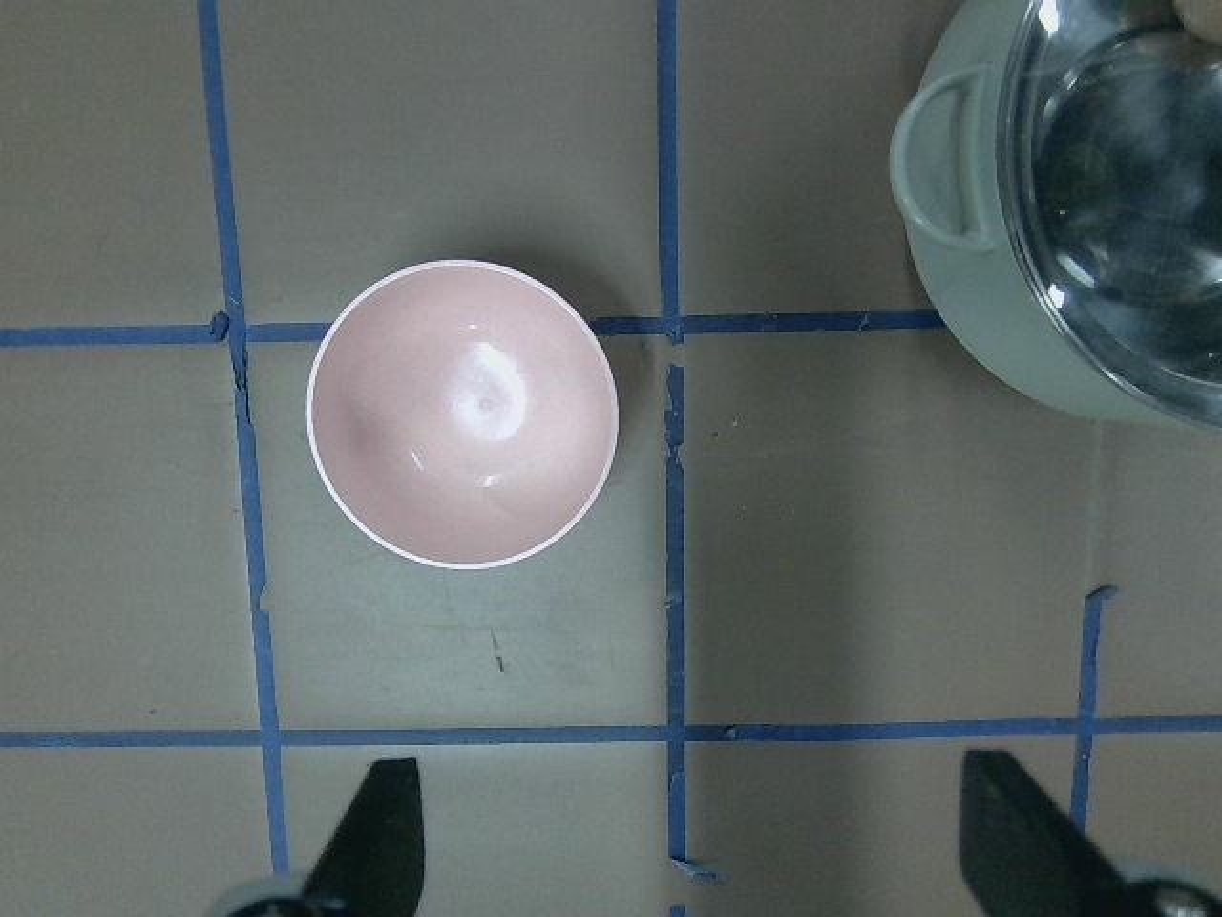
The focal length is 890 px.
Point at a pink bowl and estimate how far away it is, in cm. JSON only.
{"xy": [464, 411], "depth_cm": 48.3}
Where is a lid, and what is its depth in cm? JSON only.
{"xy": [1110, 153], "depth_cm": 42.4}
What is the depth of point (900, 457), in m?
0.49
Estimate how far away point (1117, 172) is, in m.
0.42
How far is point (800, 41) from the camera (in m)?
0.46
